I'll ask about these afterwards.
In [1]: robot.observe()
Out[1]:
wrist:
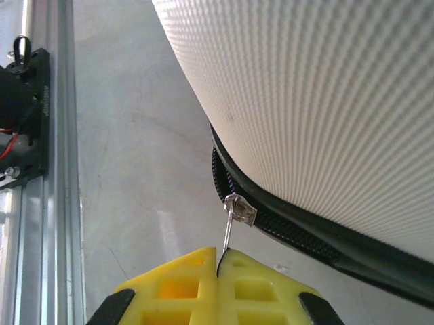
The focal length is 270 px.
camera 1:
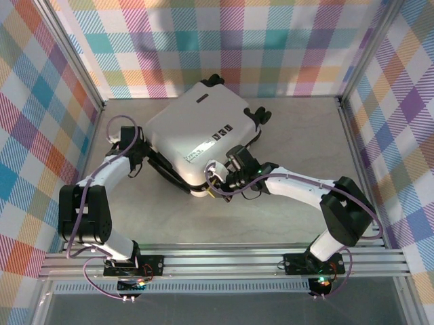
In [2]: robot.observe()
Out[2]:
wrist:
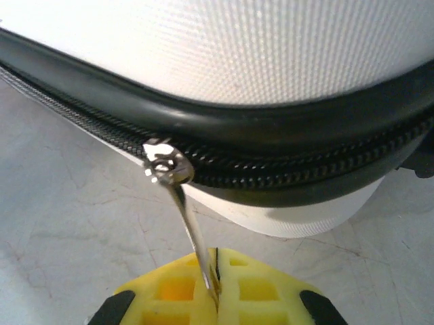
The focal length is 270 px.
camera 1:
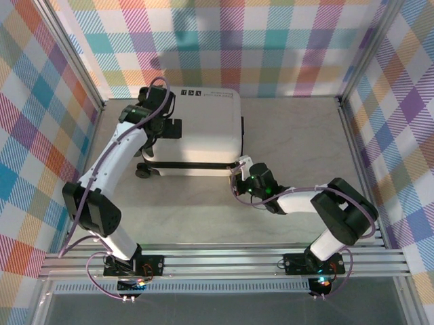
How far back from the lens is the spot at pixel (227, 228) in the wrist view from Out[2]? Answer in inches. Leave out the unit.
6

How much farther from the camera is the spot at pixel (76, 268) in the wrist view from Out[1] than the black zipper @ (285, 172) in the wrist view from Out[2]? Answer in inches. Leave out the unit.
6

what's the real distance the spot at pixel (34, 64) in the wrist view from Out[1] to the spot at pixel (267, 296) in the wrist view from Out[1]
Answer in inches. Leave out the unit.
16

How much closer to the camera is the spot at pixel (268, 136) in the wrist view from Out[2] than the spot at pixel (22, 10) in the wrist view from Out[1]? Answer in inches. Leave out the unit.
15

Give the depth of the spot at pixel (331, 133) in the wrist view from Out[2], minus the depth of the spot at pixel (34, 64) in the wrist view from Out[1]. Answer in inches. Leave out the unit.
-11

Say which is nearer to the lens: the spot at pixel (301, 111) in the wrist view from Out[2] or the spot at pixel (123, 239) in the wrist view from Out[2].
spot at pixel (301, 111) in the wrist view from Out[2]

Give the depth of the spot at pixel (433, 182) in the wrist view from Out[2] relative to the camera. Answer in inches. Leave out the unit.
6

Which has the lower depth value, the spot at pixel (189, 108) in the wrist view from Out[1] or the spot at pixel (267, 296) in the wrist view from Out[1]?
spot at pixel (267, 296) in the wrist view from Out[1]

